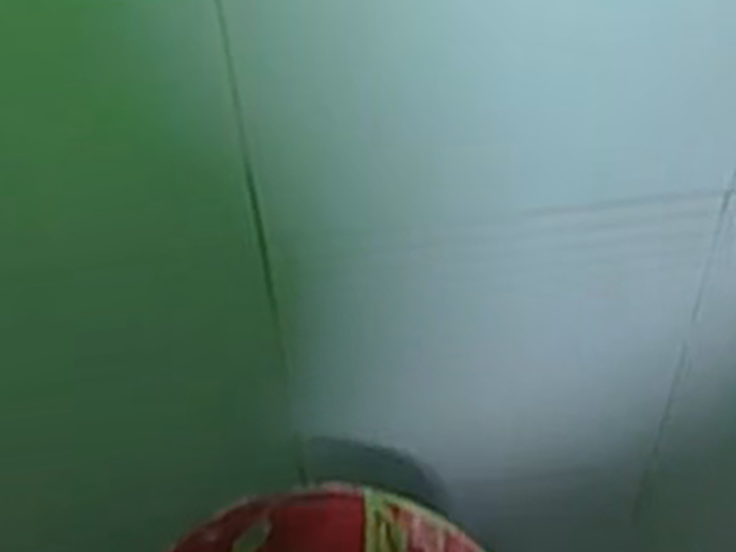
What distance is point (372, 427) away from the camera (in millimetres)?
779

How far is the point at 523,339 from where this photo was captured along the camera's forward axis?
2.374ft

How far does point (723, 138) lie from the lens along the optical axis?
1.938 feet

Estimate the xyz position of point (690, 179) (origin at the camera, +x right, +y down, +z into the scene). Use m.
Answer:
(0.140, -0.042, 0.615)

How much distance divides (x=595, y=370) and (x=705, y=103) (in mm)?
203

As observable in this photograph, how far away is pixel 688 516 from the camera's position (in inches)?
36.07

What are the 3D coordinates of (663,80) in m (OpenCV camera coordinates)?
(0.119, -0.079, 0.574)

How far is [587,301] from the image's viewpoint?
0.695m

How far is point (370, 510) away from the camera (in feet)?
2.243

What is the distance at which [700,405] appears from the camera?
2.583 ft

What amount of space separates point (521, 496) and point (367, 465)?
0.104m

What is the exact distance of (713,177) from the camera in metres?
0.612

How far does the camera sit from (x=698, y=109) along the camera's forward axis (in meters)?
0.580

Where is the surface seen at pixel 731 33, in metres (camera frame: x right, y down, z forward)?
(0.139, -0.092, 0.544)
